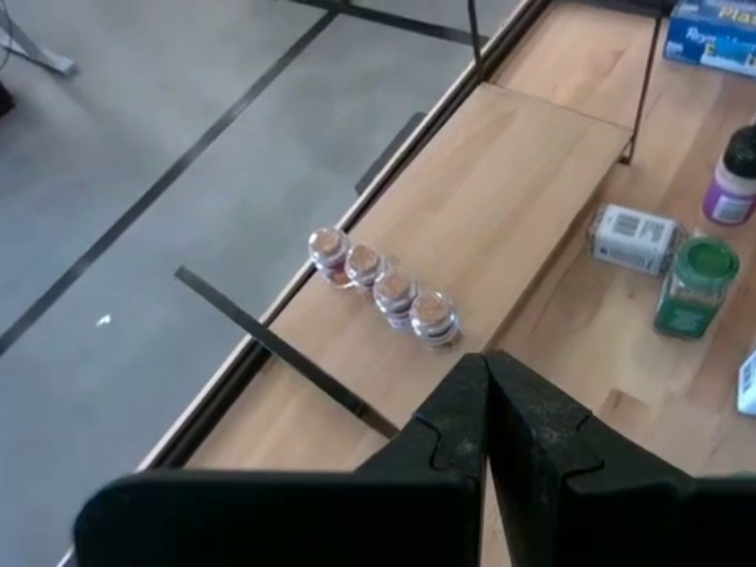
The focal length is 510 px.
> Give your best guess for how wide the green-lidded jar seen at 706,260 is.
0.044 m
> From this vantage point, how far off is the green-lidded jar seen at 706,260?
0.392 m
